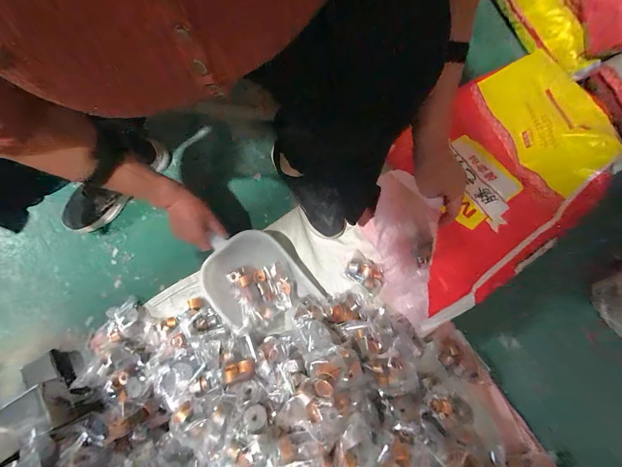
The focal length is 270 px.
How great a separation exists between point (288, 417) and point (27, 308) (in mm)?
633

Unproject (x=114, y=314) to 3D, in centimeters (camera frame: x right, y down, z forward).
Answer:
(-42.0, 17.4, 56.8)

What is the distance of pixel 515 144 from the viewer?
70.9 cm

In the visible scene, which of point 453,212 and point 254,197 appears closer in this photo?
point 453,212

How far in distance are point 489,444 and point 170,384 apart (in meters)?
0.605

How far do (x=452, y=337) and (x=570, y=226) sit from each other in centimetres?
66.7

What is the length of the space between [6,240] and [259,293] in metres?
0.623

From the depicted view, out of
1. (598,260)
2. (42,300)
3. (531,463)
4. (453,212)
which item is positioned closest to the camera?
(453,212)

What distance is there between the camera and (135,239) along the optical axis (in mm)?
633

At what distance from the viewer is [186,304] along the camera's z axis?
0.570 meters

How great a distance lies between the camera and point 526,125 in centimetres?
69.9

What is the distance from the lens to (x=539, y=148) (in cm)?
72.0

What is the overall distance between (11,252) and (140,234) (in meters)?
0.289

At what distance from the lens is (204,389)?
45.5cm

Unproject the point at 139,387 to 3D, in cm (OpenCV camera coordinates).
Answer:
(-31.4, 28.2, 48.6)

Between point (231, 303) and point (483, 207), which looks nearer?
point (231, 303)

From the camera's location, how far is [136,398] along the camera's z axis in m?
0.476

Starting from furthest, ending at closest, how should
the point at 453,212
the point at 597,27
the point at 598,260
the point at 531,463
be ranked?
the point at 598,260, the point at 597,27, the point at 531,463, the point at 453,212

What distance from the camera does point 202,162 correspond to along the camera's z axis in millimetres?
691

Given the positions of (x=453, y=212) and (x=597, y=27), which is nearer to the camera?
(x=453, y=212)

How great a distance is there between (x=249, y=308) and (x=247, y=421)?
0.610ft

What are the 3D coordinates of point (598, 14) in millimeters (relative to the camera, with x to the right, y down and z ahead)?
(711, -543, 657)

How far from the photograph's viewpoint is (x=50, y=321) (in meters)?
0.577
